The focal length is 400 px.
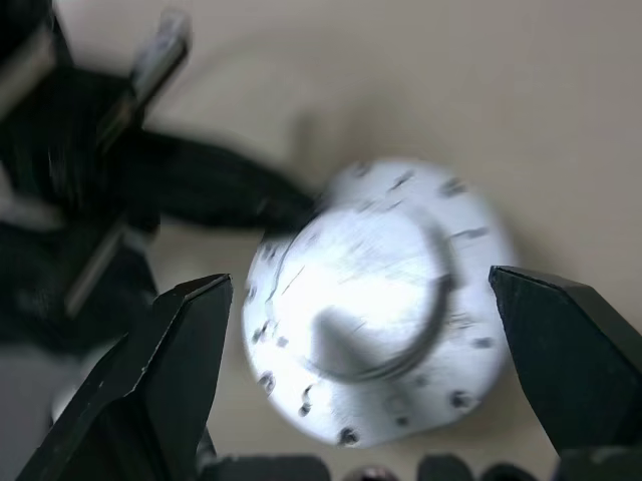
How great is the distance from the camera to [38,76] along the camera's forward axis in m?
0.12

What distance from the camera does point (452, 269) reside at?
0.11m

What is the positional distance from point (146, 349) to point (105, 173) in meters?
0.08

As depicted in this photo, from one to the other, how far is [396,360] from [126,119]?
0.11m

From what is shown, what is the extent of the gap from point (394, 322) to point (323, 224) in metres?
0.04

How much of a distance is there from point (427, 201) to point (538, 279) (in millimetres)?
44

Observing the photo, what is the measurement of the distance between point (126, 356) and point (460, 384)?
0.08 m

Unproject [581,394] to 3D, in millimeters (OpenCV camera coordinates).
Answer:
(47, 27, 70)

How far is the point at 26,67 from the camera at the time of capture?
115mm

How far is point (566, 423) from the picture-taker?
0.07m

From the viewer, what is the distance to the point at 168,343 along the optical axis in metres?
0.07

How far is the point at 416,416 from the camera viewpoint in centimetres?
10.8

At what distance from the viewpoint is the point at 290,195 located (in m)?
0.13

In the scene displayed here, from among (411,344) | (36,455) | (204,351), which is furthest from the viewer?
(411,344)

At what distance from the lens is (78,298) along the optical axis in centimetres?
12.8

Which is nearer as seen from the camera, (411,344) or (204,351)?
(204,351)

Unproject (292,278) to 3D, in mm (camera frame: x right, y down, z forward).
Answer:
(-7, 12, 132)

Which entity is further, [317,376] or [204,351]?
[317,376]

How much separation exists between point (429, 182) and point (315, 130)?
0.09 metres

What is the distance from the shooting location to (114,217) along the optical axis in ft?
0.44

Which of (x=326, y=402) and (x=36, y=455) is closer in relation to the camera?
(x=36, y=455)

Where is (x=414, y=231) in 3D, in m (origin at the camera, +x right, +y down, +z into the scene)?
(0.029, -0.003, 0.117)

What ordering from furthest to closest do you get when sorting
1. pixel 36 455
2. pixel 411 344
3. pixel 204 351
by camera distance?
1. pixel 411 344
2. pixel 204 351
3. pixel 36 455
